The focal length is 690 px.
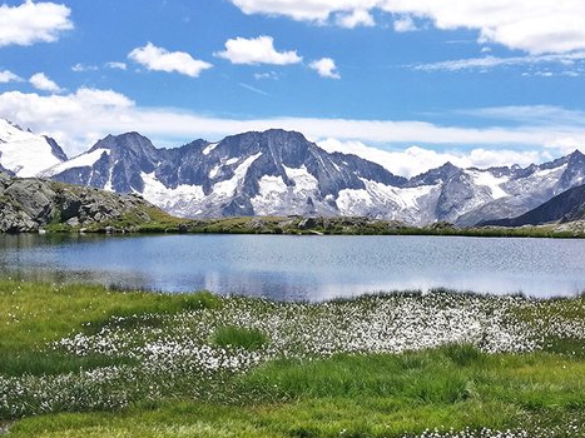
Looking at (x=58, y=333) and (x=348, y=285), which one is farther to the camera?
(x=348, y=285)

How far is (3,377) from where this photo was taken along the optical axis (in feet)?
73.2

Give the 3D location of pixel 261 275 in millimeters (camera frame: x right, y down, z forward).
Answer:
(-3559, 6472, 78061)

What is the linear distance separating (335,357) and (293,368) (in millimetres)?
3359

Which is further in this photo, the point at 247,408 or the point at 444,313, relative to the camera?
the point at 444,313

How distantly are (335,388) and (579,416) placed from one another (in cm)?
659

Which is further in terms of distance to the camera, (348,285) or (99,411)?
(348,285)

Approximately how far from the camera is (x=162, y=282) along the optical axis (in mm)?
69286

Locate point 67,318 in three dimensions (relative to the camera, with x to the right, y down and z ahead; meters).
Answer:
(-11.05, 4.88, 33.48)

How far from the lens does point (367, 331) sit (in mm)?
33477

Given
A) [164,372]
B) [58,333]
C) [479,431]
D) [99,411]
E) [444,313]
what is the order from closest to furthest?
[479,431] < [99,411] < [164,372] < [58,333] < [444,313]

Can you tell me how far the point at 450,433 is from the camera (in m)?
15.3

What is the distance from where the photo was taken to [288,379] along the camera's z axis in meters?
20.7

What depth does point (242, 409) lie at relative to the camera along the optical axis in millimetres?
18567

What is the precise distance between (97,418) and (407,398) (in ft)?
27.2

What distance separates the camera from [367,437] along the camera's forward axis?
15.5 metres

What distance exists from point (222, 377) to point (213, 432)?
22.1 ft

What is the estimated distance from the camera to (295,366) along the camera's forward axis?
22212mm

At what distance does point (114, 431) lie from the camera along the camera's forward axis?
15658 millimetres

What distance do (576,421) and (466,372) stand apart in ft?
17.3

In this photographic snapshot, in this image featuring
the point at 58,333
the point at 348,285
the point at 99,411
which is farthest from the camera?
the point at 348,285

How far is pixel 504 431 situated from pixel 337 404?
15.4 ft

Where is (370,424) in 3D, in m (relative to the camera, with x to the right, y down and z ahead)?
(1.82, 4.85, 16.21)
